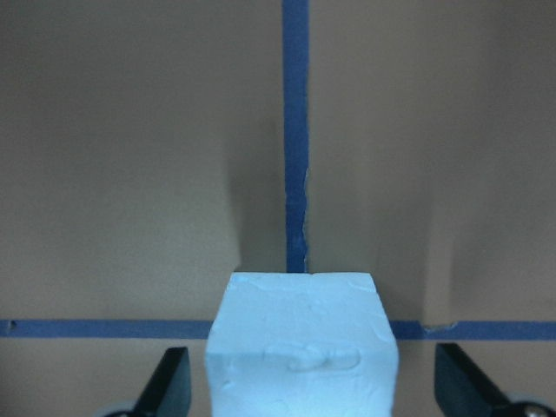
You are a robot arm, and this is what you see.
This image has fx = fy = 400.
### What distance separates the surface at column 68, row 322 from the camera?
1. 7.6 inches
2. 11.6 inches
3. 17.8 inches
1

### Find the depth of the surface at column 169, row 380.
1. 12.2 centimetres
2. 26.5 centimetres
1

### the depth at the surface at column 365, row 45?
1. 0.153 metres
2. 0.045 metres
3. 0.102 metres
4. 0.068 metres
1

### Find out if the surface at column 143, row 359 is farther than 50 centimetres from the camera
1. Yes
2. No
2

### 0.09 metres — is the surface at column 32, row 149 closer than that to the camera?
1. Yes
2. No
2

